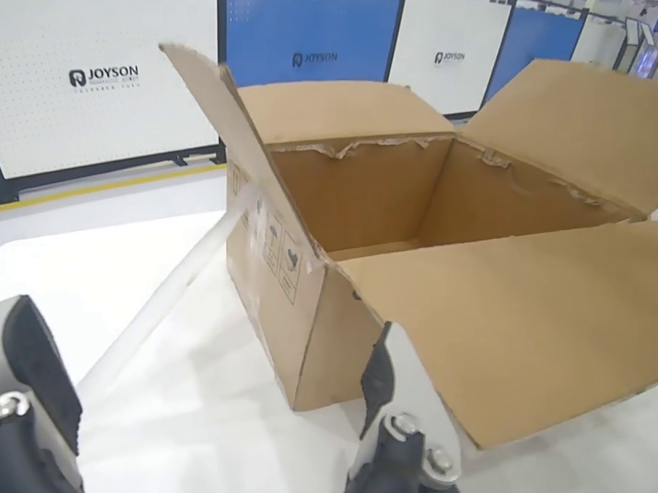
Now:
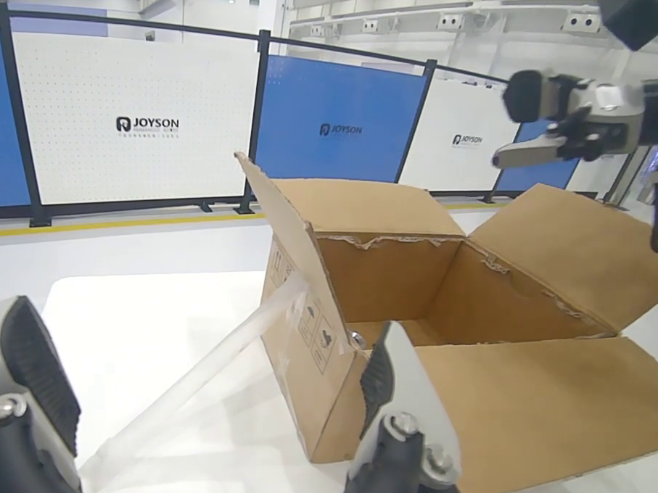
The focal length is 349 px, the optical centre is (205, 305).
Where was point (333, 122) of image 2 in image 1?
[305, 50]
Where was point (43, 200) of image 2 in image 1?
[5, 174]
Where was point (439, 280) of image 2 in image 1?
[430, 189]
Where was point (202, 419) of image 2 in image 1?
[166, 377]
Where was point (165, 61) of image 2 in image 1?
[114, 1]
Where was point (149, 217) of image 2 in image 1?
[122, 179]
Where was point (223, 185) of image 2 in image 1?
[195, 135]
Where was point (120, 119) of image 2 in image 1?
[73, 73]
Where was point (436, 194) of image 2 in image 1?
hidden
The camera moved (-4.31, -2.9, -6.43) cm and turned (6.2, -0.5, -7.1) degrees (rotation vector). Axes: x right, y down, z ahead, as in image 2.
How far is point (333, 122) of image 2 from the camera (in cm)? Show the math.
In image 1: (305, 50)
Lens distortion: too large to triangulate
Estimated depth ≈ 254.6 cm
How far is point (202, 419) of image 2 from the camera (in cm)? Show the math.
In image 1: (166, 377)
Lens distortion: small
Corrected for the turn = (166, 377) rotated by (-6.2, 0.5, 7.1) degrees = (157, 412)
Parallax in x = 157 - 202 = -45 px
Pixels from centre = 157 - 205 = -48 px
Depth = (focal length * move right - pixels from centre * move ahead) / parallax = (349 * (-4.31) - (-48) * (-6.43)) / (-45) = (-1504.19 - 308.64) / (-45) = -1812.83 / (-45) = 40.3 cm
